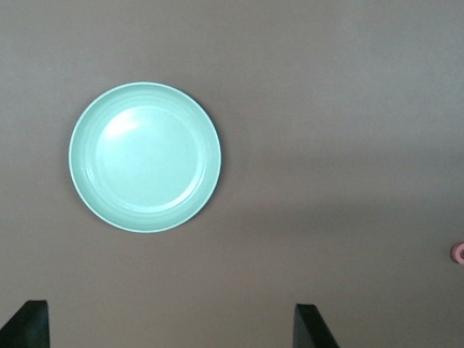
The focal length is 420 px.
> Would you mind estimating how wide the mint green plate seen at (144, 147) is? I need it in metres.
0.199 m
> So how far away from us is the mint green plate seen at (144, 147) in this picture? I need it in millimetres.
567 mm
